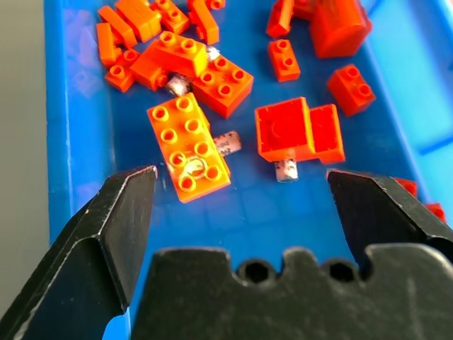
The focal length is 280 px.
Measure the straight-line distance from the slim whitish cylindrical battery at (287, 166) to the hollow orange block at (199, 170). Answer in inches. Roughly 2.2 inches.
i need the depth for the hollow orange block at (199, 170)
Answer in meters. Roughly 0.158 meters.
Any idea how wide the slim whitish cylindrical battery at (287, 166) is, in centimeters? Roughly 1.3 centimeters.
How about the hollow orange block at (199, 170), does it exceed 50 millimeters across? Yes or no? No.
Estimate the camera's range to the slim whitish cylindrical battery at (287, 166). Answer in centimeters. Roughly 17.7 centimeters.
